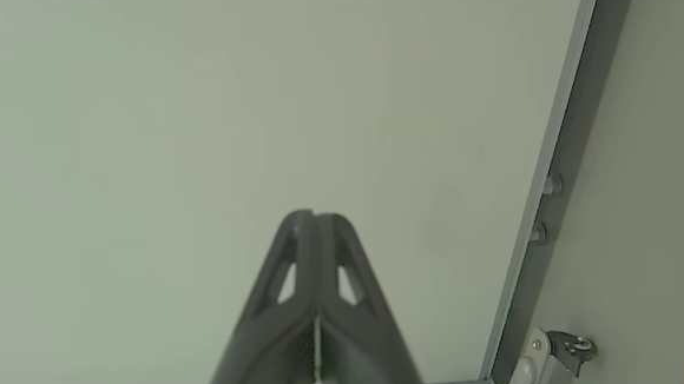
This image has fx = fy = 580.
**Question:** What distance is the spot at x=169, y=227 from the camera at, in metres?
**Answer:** 0.792 m

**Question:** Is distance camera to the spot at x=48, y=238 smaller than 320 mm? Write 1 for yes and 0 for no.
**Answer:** 0

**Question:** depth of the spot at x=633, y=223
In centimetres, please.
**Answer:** 76.0 cm

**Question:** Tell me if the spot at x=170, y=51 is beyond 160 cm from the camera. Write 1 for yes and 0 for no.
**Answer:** 0

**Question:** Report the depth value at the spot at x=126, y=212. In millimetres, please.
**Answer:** 769 mm

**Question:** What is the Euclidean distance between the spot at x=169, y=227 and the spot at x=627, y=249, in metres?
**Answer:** 0.609 m

